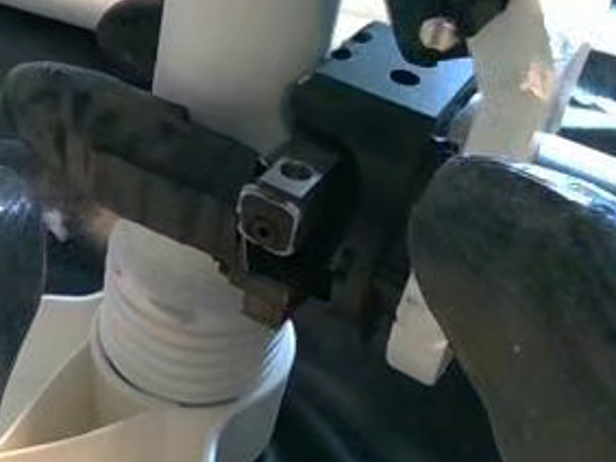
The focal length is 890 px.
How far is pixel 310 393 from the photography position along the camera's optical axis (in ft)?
0.916

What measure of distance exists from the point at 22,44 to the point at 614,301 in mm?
402

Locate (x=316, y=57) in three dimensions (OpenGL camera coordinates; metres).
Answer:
(0.002, 0.034, -0.176)

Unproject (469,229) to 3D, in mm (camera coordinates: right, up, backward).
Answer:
(16, 0, -92)

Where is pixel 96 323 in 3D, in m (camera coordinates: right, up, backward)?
(-0.058, -0.026, -0.238)

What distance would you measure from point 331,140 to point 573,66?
4.5 centimetres

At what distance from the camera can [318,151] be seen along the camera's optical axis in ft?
0.546

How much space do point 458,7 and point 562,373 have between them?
0.089m

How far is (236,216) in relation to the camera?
0.546ft

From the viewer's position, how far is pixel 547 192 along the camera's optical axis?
0.087 meters

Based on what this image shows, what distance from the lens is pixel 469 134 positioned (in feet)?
0.558

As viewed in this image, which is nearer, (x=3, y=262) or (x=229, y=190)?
(x=3, y=262)

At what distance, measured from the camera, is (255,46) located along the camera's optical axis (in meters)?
0.169

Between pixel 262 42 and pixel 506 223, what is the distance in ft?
0.304

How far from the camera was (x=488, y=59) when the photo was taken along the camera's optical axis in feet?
0.507

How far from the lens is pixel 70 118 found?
177mm

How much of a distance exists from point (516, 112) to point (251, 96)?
5.0 cm

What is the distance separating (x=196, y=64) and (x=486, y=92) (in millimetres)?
55

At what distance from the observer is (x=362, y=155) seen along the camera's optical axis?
16.8 cm

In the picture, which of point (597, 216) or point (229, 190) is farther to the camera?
point (229, 190)
